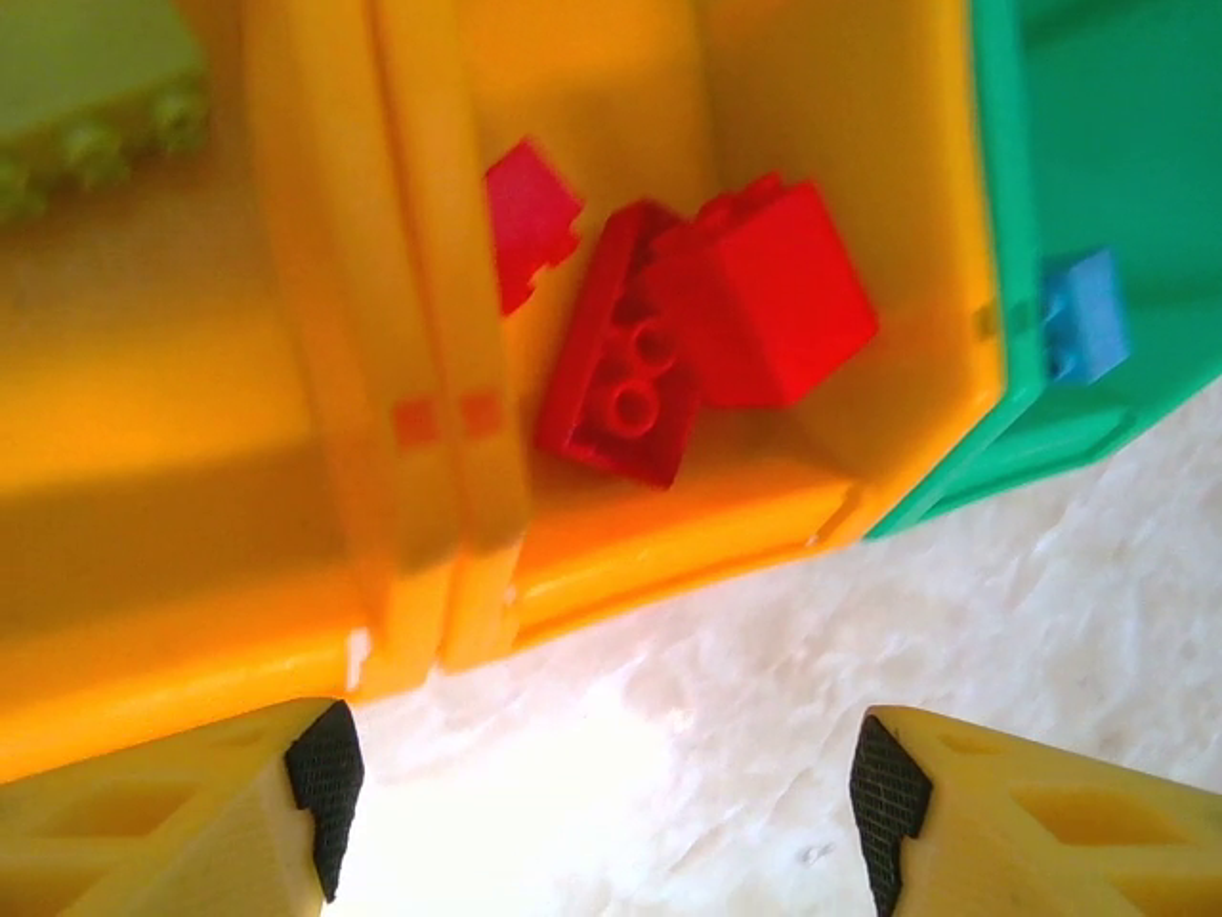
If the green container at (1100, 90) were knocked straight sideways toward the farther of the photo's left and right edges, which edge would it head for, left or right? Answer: left
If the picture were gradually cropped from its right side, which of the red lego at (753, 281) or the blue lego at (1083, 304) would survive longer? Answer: the red lego
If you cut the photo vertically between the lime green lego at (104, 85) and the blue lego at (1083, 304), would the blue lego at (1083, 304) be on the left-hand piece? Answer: no
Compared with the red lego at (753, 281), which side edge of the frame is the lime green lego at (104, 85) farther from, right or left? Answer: right
